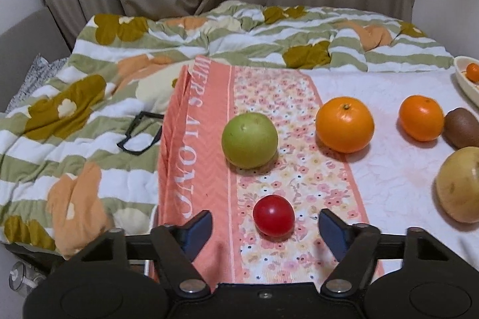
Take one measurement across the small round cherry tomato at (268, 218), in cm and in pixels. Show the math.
Physical span ≈ 3.2 cm
Edge pixels: (253, 220), (295, 216)
Span in pixels = √((295 - 253)² + (220 - 216)²) = 42 px
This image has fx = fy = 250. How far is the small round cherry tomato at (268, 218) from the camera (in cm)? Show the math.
Distance = focal length · physical span / span in pixels = 250 · 3.2 / 42 = 19.0 cm
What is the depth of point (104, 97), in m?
0.661
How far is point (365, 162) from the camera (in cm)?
23.5
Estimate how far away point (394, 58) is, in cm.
76.6
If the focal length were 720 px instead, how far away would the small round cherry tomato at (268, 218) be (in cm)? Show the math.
Distance = focal length · physical span / span in pixels = 720 · 3.2 / 42 = 54.9 cm
